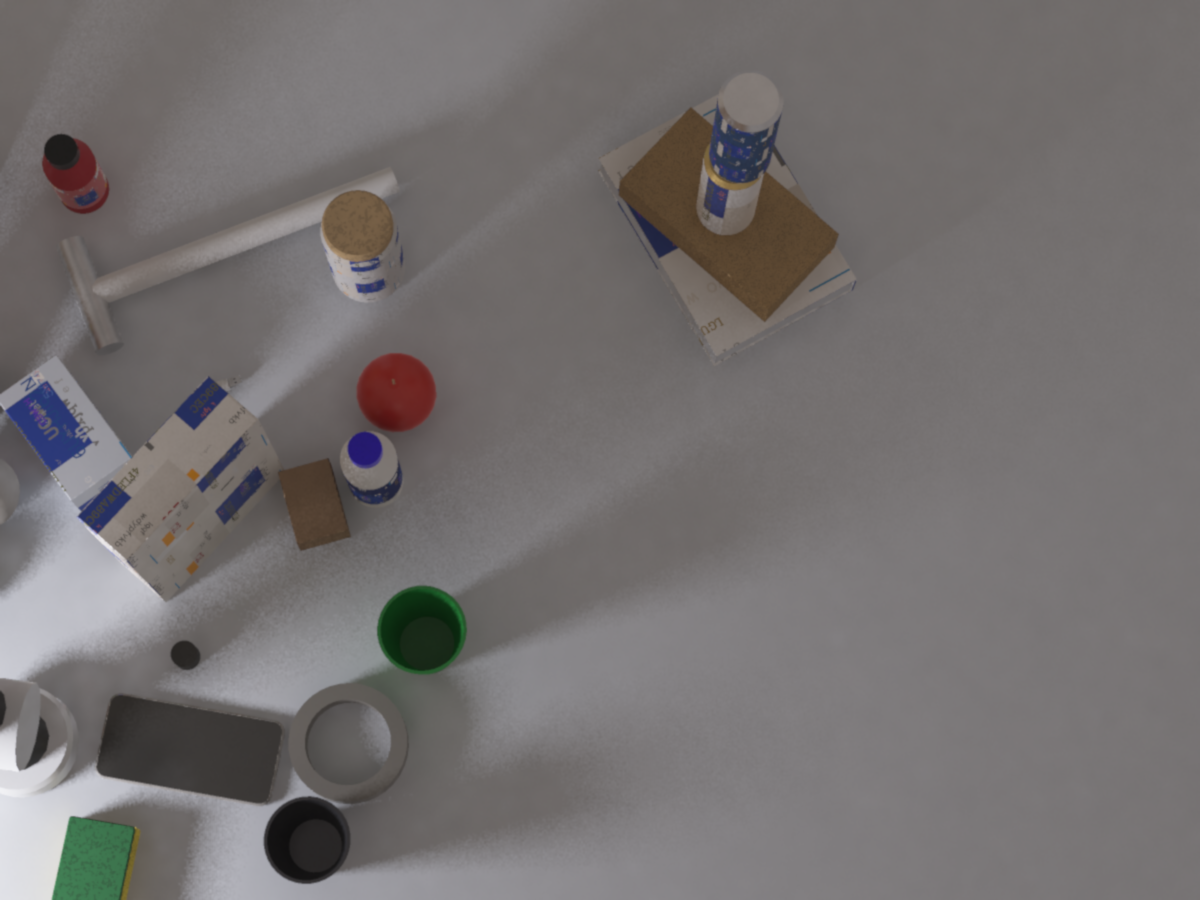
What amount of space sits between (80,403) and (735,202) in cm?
60.7

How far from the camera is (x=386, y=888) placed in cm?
219.9

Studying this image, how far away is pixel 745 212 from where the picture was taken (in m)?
2.20

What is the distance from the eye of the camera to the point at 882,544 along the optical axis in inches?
89.54

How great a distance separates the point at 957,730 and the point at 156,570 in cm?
72.4

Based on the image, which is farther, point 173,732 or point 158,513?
point 173,732

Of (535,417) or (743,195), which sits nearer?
(743,195)

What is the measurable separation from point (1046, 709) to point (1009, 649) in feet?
0.21

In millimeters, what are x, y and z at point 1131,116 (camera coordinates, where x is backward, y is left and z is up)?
(-2370, -505, 317)

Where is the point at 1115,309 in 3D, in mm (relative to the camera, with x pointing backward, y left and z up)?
(-2327, -481, 131)

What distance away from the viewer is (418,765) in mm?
2224

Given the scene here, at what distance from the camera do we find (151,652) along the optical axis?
7.361 feet

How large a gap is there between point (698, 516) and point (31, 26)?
2.593ft

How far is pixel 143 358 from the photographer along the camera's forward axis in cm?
230.5

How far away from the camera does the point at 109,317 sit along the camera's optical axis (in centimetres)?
229.1

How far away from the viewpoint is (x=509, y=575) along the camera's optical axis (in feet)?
7.43
